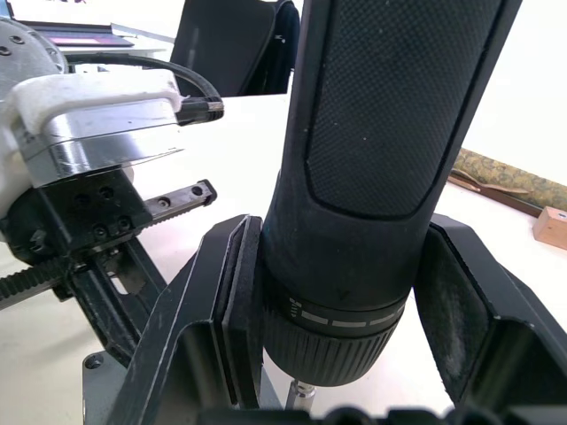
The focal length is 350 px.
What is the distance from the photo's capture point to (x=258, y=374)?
0.070 m

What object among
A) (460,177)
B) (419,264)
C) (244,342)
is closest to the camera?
(244,342)

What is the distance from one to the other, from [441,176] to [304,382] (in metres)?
0.066

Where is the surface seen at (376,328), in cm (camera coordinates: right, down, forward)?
(2.2, 2.8, 8.2)

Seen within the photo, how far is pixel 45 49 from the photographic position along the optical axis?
0.471ft

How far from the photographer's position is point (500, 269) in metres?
0.067

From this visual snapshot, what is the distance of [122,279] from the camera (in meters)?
0.146

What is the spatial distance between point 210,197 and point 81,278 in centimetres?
8.0

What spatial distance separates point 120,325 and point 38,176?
6.0 cm

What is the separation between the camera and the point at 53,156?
0.090 m

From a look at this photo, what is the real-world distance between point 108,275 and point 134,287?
0.52 inches

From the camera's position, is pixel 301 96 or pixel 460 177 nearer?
pixel 301 96

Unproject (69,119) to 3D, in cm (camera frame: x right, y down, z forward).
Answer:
(-5.7, -2.4, 9.1)

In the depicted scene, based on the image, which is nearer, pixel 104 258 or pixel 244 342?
pixel 244 342

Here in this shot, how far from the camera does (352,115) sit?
0.062 meters

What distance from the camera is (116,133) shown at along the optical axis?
99mm

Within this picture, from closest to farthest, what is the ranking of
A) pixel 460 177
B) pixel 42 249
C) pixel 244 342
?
pixel 244 342 → pixel 42 249 → pixel 460 177

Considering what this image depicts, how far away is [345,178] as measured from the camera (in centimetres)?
6.6

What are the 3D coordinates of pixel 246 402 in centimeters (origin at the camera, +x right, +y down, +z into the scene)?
(-0.7, 3.8, 6.8)

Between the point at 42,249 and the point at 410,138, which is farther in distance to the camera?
the point at 42,249

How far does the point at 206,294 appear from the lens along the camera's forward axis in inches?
2.47

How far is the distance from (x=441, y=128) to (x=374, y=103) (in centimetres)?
1.4

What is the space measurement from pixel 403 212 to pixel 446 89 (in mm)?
24
